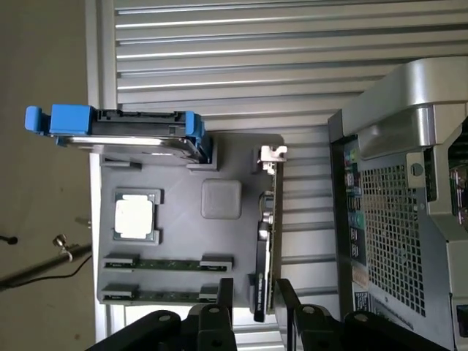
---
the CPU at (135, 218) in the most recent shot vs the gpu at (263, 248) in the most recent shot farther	CPU
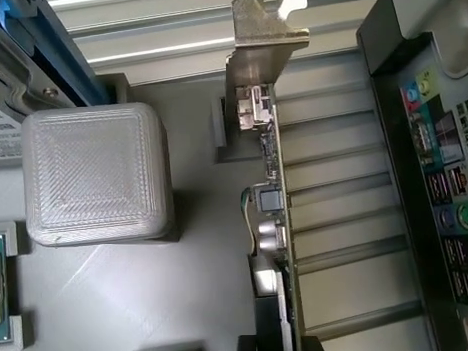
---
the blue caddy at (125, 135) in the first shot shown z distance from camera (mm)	197
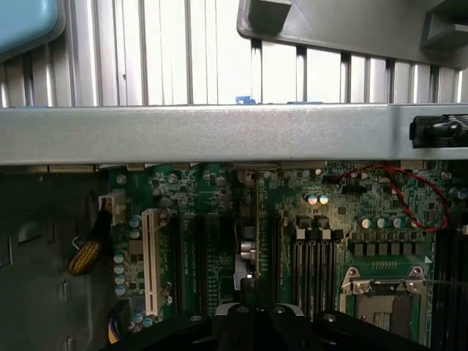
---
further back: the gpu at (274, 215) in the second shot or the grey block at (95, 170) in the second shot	gpu
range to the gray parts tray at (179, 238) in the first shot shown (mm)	342
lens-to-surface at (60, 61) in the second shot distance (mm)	126
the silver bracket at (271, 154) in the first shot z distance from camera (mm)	217
